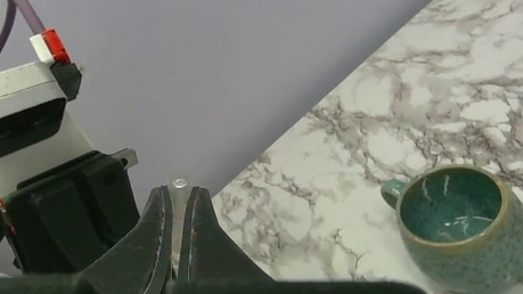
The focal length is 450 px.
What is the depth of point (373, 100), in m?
0.694
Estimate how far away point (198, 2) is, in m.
0.692
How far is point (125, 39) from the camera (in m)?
0.679
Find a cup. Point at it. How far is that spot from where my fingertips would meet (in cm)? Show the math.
Where the fingertips would meet: pixel (184, 200), depth ~ 14.9 cm
Cup: pixel (451, 219), depth ~ 45.7 cm
Forward = object depth - fingertip depth = 45.7 - 14.9 = 30.8 cm
Right of the fingertips ~ 26.3 cm
Down from the fingertips ~ 6.0 cm
Straight-line distance = sqrt(forward**2 + right**2 + down**2) = sqrt(30.8**2 + 26.3**2 + 6.0**2) = 40.9 cm
